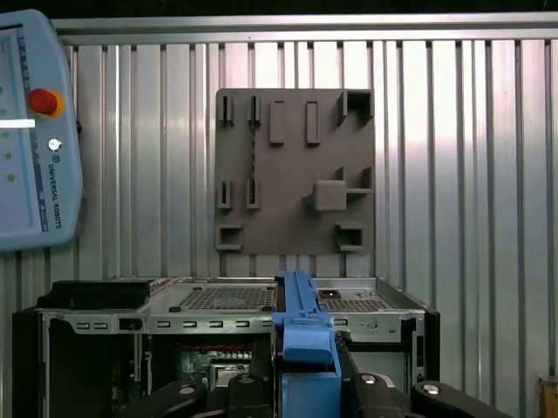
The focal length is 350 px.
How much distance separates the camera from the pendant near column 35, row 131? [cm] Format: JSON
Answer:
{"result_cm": 42.1}
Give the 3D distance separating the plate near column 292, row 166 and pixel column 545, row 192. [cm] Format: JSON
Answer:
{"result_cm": 34.0}
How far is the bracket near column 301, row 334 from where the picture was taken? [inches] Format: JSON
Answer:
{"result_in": 5.1}
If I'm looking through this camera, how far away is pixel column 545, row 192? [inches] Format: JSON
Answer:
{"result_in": 18.0}
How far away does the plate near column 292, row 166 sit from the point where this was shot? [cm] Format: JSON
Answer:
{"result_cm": 44.7}
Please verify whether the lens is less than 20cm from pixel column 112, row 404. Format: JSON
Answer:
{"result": false}
